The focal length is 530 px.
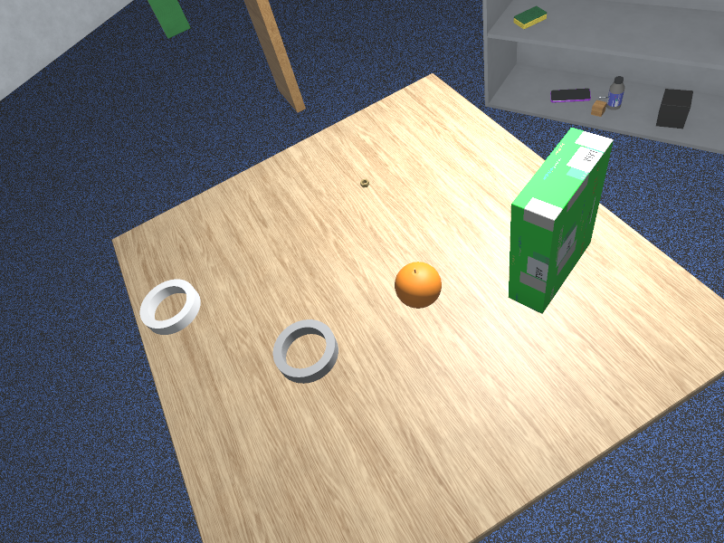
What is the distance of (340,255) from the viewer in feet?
3.27

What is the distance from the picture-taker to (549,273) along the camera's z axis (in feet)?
2.50

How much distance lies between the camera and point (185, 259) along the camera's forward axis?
3.523 ft

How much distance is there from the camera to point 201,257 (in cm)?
106.8

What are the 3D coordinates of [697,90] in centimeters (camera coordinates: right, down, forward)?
(123.6, -66.9, 195.0)

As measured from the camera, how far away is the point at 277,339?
2.906 ft

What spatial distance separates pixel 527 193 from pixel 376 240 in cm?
36.2

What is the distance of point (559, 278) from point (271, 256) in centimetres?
52.9

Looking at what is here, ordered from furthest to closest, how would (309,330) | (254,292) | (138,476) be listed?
(138,476), (254,292), (309,330)

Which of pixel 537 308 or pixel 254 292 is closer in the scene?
pixel 537 308

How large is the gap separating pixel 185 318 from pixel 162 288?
0.304 ft

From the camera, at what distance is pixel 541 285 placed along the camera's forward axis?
2.569 feet

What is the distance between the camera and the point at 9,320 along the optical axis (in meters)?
2.01

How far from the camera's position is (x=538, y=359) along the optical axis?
79.8 cm

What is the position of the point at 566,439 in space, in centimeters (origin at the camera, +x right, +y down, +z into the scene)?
(27.9, 23.0, 72.4)

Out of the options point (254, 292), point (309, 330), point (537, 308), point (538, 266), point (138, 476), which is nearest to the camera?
point (538, 266)

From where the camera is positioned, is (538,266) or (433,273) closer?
(538,266)

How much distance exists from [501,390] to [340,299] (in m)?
0.32

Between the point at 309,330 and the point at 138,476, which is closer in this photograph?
the point at 309,330

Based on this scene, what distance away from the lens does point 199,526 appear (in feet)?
2.48

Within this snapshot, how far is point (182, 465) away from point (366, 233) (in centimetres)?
50.9

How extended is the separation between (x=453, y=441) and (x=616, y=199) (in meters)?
1.33

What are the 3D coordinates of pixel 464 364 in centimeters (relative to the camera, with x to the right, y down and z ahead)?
(15.9, 14.3, 81.8)
